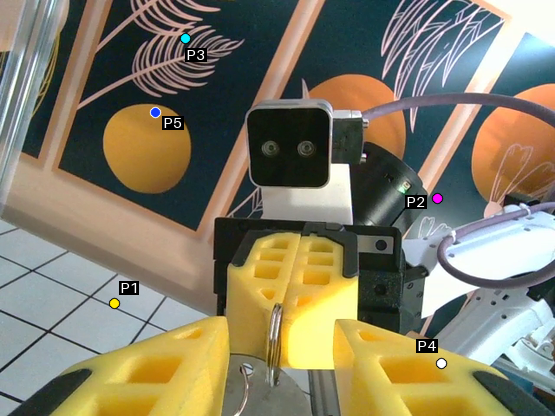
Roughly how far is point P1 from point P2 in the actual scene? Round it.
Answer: 25 in
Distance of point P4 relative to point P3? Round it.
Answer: 27 in
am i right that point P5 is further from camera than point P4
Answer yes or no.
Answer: Yes
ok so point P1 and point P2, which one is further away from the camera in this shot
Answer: Point P2
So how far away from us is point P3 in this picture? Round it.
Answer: 25 in
